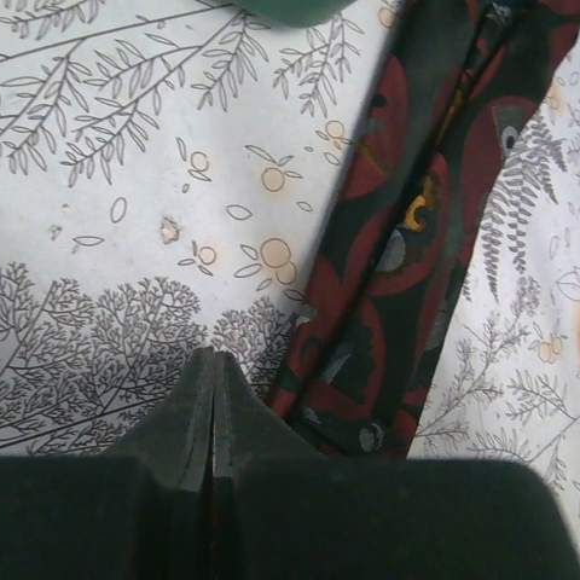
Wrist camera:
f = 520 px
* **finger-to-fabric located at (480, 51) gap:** 0.17 m
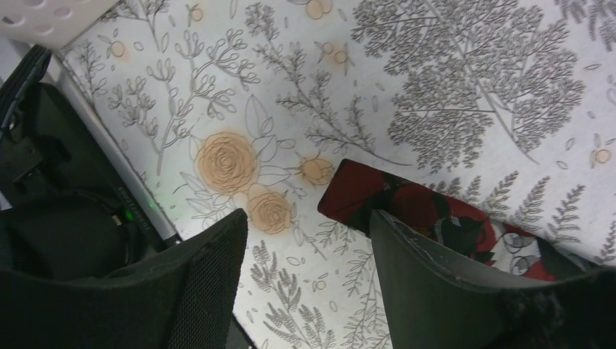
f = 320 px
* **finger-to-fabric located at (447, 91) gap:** 0.11 m
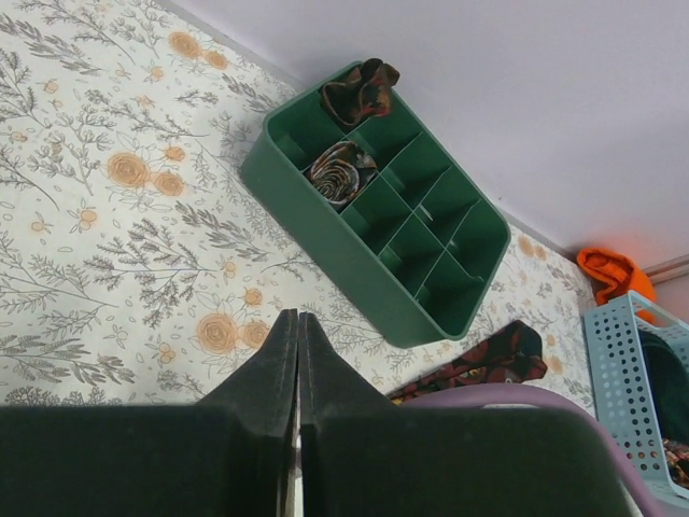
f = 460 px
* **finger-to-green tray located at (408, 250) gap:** 0.45 m
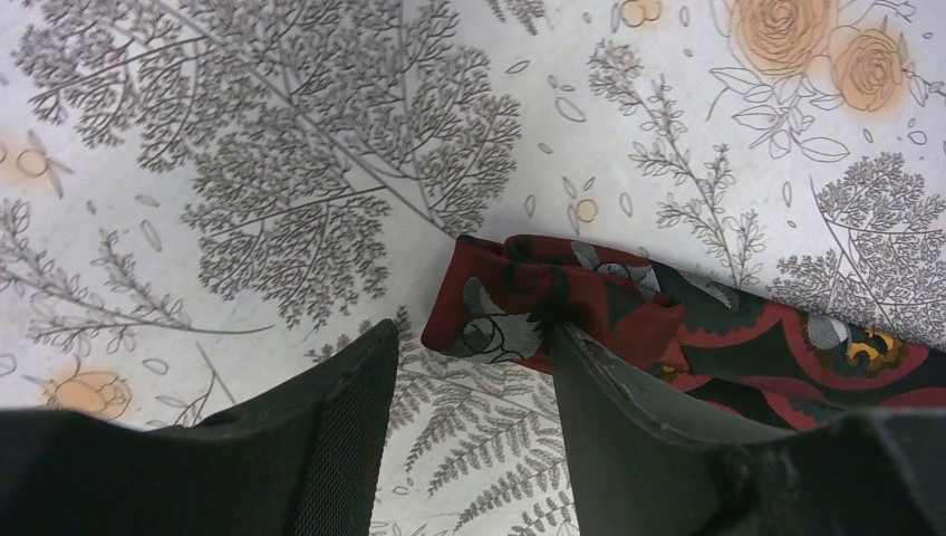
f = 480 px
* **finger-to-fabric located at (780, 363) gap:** 0.11 m
